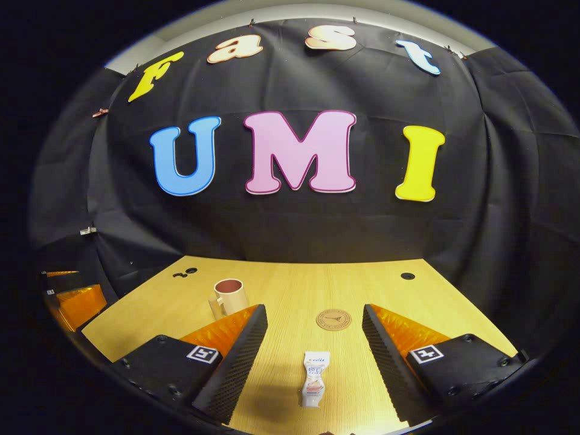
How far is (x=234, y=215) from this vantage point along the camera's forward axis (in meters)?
0.681

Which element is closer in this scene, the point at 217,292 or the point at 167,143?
the point at 217,292

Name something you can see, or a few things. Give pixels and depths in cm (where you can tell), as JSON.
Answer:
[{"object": "small white toothpaste tube", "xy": [314, 378]}, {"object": "cup", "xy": [229, 295], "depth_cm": 41.1}, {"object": "coaster", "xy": [334, 319], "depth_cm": 41.5}]

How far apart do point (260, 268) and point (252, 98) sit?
0.695 meters

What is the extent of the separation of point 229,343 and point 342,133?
2.029 ft

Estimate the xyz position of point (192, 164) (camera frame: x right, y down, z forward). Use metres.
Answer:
(-0.350, -0.212, 0.604)

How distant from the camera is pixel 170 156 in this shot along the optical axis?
1.929 feet

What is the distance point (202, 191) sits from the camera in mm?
652

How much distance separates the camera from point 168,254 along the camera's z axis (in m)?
0.793

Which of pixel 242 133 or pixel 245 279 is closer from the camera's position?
pixel 242 133

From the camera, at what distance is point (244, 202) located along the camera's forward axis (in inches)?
25.72

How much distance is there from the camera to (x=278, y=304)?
0.498 meters

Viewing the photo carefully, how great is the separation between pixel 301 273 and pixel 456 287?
69.0 cm

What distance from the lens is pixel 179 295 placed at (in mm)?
512

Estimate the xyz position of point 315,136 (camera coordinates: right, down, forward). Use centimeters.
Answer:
(7.2, -28.4, 54.5)

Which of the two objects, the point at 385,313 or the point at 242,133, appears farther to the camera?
the point at 242,133

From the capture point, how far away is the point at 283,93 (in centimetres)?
50.8

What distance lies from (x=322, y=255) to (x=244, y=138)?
1.790 feet
